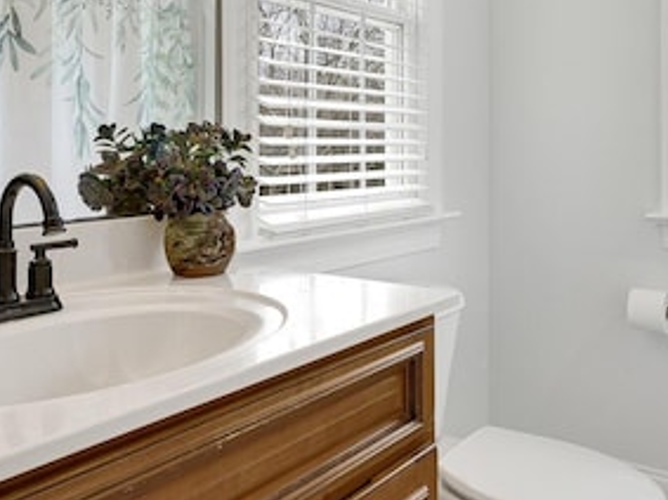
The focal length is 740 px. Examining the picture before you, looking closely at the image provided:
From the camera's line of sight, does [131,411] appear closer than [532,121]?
Yes

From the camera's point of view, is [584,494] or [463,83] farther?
[463,83]

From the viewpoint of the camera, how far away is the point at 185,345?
47.6 inches

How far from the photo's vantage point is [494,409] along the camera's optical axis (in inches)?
108

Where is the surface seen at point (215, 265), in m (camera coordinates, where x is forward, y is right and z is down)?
(1.42, -0.22, 0.02)

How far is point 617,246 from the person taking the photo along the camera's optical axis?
2388 millimetres

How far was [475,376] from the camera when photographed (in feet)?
8.63

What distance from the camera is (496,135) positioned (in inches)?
102

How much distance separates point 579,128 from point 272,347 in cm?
183

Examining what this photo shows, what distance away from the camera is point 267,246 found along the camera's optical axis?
1757 mm

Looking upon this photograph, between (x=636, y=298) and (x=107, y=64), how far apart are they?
171 cm

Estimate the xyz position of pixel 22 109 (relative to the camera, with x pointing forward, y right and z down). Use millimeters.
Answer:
(1284, -536, -247)

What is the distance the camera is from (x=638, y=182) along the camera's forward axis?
7.61 ft

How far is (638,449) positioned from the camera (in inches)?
96.3

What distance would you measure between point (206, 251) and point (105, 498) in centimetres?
71

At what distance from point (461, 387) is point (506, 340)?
0.88ft

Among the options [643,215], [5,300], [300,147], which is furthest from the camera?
[643,215]

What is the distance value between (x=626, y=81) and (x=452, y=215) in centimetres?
72

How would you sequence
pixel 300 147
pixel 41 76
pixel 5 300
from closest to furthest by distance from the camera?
pixel 5 300 < pixel 41 76 < pixel 300 147

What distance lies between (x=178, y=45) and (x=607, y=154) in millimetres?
1499

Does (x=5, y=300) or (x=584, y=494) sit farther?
(x=584, y=494)

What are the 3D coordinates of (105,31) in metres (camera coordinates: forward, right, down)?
(1.40, -0.44, -0.42)

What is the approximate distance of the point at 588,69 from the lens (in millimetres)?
2374
